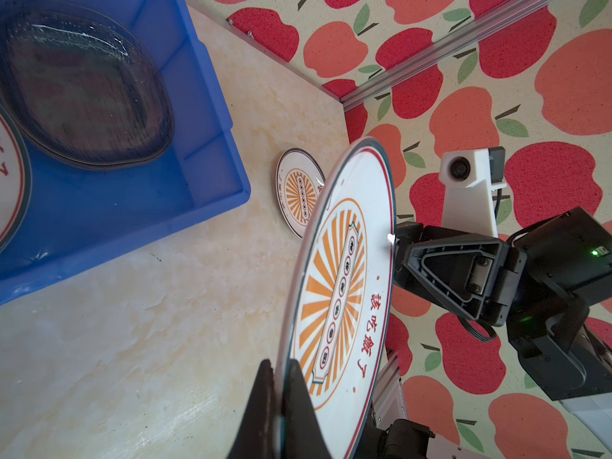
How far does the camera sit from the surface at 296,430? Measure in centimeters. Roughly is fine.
6 cm
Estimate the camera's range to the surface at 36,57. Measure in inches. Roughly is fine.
8 in
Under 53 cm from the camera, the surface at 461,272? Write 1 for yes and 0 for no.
1
